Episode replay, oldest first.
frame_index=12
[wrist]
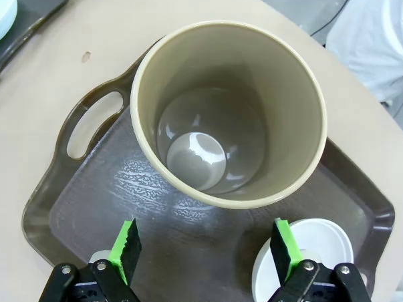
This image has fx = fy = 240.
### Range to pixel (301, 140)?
approx. 12 centimeters

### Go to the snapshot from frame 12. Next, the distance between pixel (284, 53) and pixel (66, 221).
approx. 25 centimeters

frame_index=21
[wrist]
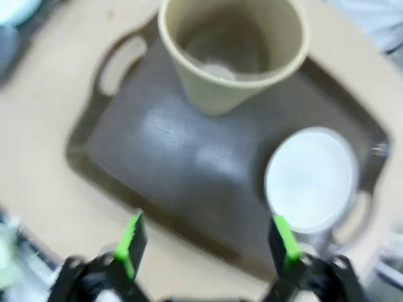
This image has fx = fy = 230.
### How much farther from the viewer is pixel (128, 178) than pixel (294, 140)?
approx. 4 centimeters

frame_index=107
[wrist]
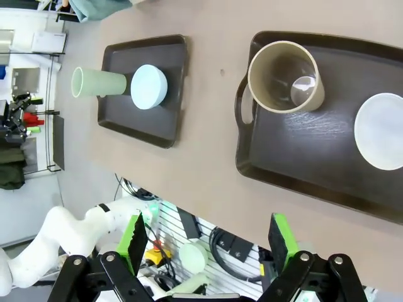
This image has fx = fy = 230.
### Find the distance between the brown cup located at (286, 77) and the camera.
approx. 39 centimeters

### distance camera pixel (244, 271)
approx. 68 centimeters

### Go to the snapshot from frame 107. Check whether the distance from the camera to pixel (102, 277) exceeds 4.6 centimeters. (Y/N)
Y

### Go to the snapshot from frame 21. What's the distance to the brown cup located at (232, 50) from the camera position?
approx. 28 centimeters

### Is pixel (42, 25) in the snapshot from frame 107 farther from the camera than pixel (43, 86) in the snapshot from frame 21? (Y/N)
Y

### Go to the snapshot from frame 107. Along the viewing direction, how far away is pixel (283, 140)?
approx. 41 centimeters

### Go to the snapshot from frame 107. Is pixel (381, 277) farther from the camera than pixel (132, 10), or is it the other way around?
pixel (132, 10)

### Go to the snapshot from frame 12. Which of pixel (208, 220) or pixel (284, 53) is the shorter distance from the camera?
pixel (284, 53)

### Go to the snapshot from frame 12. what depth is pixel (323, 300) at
approx. 8 centimeters

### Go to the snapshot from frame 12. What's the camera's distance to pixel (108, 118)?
approx. 25 centimeters

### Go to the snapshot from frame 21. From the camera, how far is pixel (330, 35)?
approx. 29 centimeters

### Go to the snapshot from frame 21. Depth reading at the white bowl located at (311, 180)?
approx. 25 centimeters

